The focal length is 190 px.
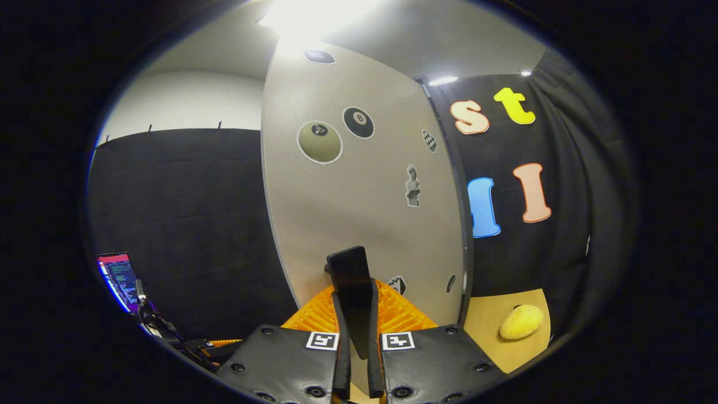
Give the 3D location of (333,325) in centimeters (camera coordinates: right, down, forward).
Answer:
(-1.4, 7.6, 7.8)

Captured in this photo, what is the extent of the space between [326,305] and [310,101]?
0.619ft

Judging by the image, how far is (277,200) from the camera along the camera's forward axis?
0.117m

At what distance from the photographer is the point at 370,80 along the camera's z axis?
0.219 meters

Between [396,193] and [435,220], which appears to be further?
[435,220]

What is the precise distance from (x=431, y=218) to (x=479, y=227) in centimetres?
63.5

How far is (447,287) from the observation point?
0.283m

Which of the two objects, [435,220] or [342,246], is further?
[435,220]

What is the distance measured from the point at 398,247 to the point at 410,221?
4.2 centimetres

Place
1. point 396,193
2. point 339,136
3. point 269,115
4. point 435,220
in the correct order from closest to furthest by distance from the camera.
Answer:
point 269,115, point 339,136, point 396,193, point 435,220

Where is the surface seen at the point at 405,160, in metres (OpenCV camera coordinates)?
(0.061, -0.062, 0.230)

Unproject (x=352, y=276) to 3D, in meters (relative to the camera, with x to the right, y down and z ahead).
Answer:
(-0.005, 0.060, 0.120)

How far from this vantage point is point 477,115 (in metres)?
0.705

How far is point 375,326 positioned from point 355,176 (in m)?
0.134

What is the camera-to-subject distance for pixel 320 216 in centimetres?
13.5

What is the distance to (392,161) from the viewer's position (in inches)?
8.30

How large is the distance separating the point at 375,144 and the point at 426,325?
7.65 inches

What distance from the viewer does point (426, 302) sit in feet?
0.767

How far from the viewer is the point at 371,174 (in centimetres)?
18.1

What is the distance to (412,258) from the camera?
213 millimetres

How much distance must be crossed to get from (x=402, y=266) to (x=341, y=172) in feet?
0.461

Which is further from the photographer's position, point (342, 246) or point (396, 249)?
point (396, 249)

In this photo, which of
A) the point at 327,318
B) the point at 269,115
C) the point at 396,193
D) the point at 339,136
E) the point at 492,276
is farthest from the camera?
the point at 492,276
